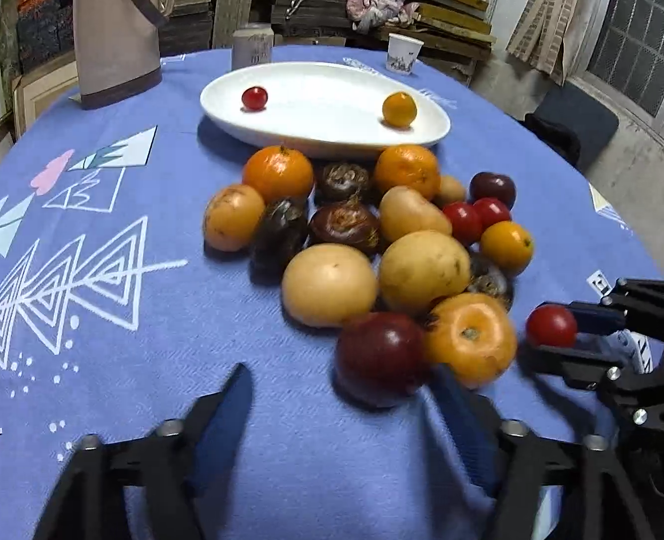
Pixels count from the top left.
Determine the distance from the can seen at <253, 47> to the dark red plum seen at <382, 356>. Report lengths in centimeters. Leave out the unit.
46.3
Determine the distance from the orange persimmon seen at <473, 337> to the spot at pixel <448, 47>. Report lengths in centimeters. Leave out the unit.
173.5
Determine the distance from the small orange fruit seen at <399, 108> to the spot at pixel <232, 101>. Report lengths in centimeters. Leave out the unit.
17.8
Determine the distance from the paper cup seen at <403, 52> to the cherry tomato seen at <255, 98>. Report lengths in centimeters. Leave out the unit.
40.6
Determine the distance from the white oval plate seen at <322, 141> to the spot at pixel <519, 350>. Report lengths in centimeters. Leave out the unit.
18.2
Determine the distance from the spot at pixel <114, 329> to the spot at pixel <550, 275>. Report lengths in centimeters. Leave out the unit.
29.4
